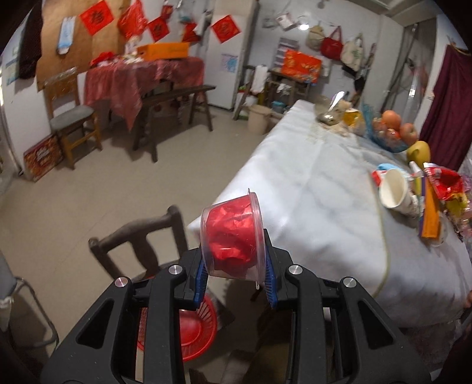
Query: How much is the width of the tub in cm? Roughly is fine. Digits only.
Result: 3
Query: What distance is the tabletop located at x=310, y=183 from the camera at in cm? Roughly is fine. Digits only.
Result: 24
Query: Compute the depth of the tub in camera coordinates. In cm, please. Roughly is fine. Digits only.
Result: 9
